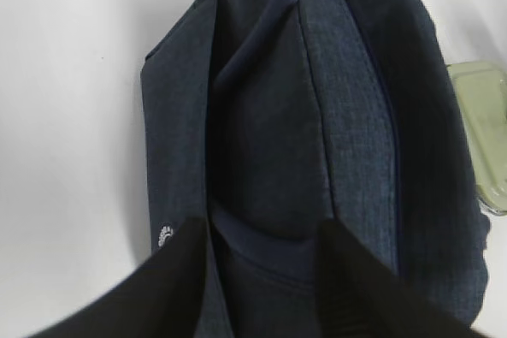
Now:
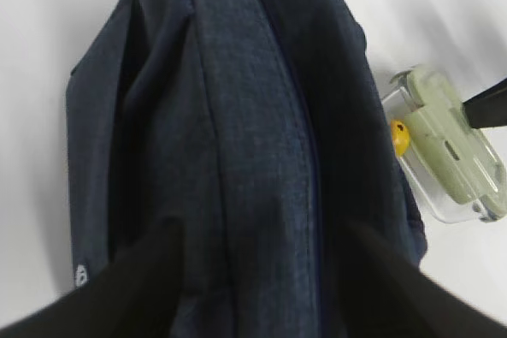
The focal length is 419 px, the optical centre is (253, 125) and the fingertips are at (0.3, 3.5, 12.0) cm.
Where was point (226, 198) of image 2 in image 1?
[331, 161]
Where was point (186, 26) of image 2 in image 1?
[288, 14]
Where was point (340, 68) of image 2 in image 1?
[417, 59]
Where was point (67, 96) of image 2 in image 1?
[143, 79]
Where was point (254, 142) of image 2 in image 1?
[350, 116]
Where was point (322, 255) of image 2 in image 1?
[400, 223]
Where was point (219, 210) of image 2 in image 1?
[325, 171]
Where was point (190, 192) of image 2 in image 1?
[291, 157]
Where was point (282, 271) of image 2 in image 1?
[372, 230]
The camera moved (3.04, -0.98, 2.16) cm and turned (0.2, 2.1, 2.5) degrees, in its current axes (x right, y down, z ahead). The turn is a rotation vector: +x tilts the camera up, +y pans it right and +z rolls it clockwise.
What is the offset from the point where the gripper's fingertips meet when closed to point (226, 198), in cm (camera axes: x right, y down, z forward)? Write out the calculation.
Match in image 1: (331, 161)
Lens distortion: small
With the camera's turn undone = (331, 161) rotated by (-0.2, -2.1, -2.5) degrees = (317, 159)
Shift in x = 317 - 226 = 91 px
Pixels from centre = 317 - 253 = 64 px
Depth = (focal length × move right - pixels from centre × move ahead) / shift = (419 × 3.04 - 64 × 2.16) / 91 = (1273.76 - 138.24) / 91 = 1135.52 / 91 = 12.5 cm
Right of the camera = (x - centre x) × depth / focal length = (226 - 253) × 12.5 / 419 = -0.8 cm
Down from the camera = (y - centre y) × depth / focal length = (198 - 125) × 12.5 / 419 = 2.2 cm
From the fingertips = (right, down, depth) - fingertips = (-0.8, 2.2, 12.5) - (0.3, 3.5, 12.0) = (-1.1, -1.3, 0.5) cm
If I closed now, would that point be between the fingertips? maybe
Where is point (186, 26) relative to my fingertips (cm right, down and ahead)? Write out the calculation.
Match in image 1: (288, 14)
Lens distortion: small
With the camera's turn undone = (288, 14) rotated by (-0.2, -2.1, -2.5) degrees = (268, 15)
Shift in x = 268 - 186 = 82 px
Pixels from centre = 268 - 253 = 15 px
Depth = (focal length × move right - pixels from centre × move ahead) / shift = (419 × 3.04 - 15 × 2.16) / 82 = (1273.76 - 32.4) / 82 = 1241.36 / 82 = 15.1 cm
Right of the camera = (x - centre x) × depth / focal length = (186 - 253) × 15.1 / 419 = -2.4 cm
Down from the camera = (y - centre y) × depth / focal length = (26 - 125) × 15.1 / 419 = -3.6 cm
From the fingertips = (right, down, depth) - fingertips = (-2.4, -3.6, 15.1) - (0.3, 3.5, 12.0) = (-2.7, -7.1, 3.1) cm
If I closed now, would that point be between the fingertips? no
